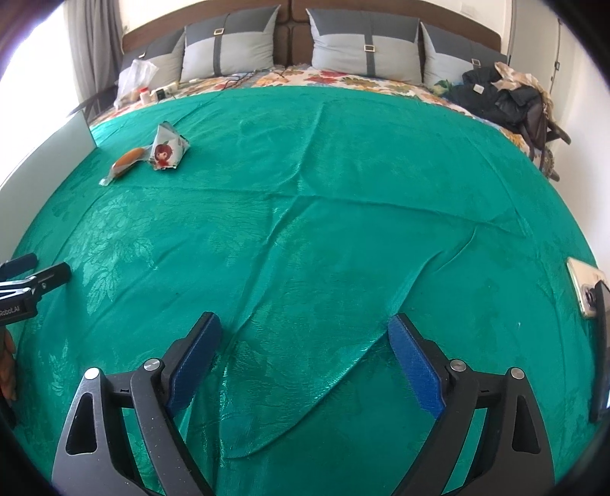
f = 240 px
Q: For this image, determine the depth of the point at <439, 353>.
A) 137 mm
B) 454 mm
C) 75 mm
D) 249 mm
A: C)
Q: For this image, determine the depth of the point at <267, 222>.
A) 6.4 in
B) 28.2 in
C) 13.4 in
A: A)
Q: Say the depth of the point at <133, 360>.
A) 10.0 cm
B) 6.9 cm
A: A)
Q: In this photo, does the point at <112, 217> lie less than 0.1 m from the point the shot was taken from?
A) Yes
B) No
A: B)
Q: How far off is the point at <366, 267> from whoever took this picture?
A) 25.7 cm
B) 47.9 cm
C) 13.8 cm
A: C)
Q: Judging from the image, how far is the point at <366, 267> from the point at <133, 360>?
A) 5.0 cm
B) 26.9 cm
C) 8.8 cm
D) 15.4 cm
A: D)
